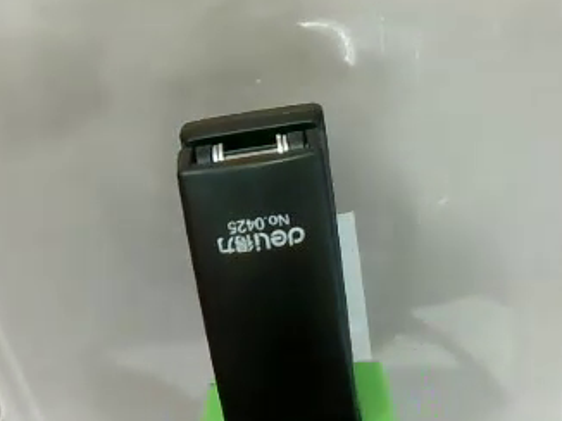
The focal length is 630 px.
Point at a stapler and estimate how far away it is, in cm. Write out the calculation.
Pixel: (269, 330)
Edges: (212, 368), (353, 350)
Span in the image = √((353 - 212)² + (368 - 350)²) = 142 px
True span ≈ 2.7 cm
Distance = focal length × true span / span in the image = 630 × 2.7 / 142 = 12.0 cm
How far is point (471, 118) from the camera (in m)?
0.16
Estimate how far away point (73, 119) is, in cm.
15.0
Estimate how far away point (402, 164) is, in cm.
16.6
